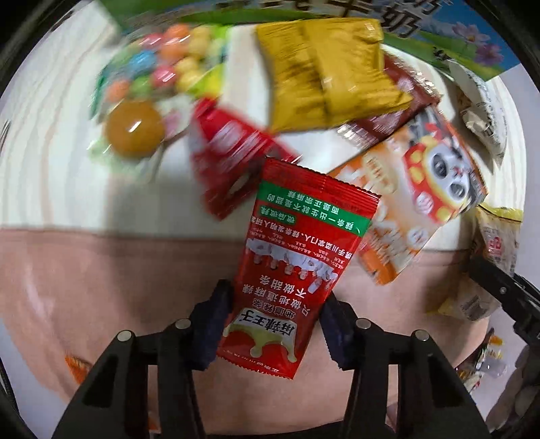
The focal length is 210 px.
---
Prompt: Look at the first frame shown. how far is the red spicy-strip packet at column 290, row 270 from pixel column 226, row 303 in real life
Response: 37 mm.

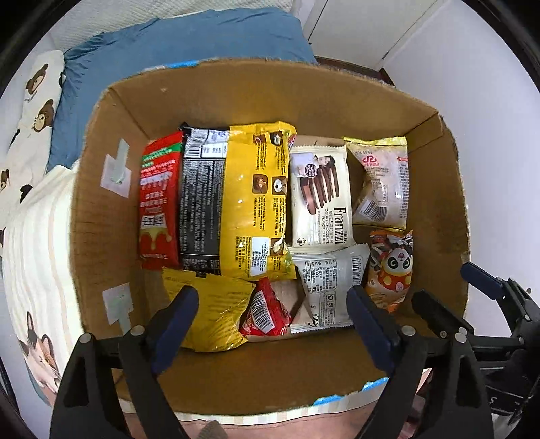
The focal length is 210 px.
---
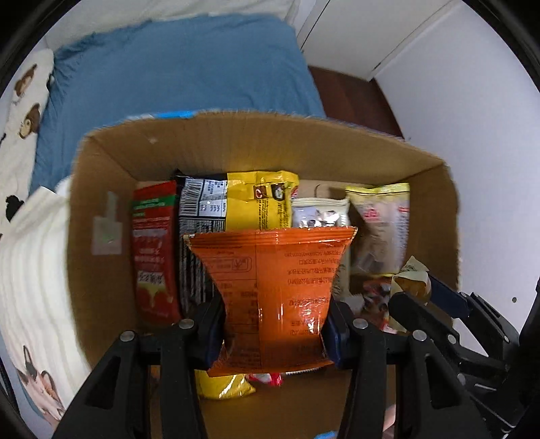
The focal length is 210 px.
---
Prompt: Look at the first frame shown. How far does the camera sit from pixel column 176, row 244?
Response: 132 mm.

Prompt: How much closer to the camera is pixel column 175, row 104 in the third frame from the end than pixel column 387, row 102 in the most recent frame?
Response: 1272 mm.

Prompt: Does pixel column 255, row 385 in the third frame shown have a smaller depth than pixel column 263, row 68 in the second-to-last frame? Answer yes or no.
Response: No.

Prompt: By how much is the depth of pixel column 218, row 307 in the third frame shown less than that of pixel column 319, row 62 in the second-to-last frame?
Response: 1128 mm.

